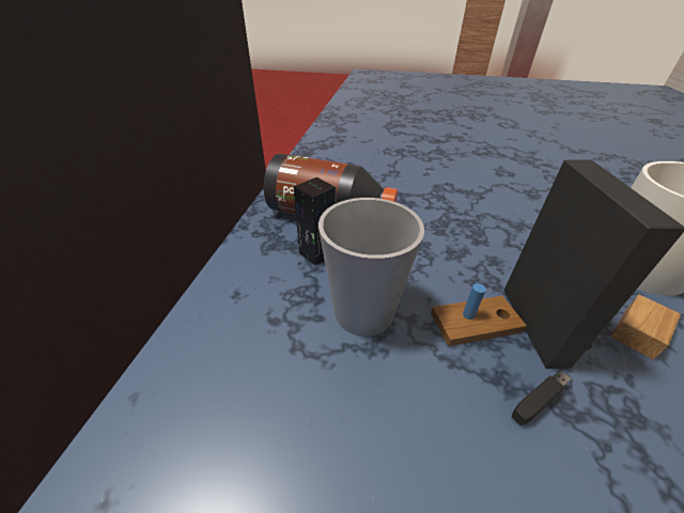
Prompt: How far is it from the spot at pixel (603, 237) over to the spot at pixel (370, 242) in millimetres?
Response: 152

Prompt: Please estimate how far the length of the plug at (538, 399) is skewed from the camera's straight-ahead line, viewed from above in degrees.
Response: 56

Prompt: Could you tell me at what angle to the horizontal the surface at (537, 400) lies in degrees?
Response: 0

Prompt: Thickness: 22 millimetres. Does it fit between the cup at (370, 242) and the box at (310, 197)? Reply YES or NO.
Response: YES

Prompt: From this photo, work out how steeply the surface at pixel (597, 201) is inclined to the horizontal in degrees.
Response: 90

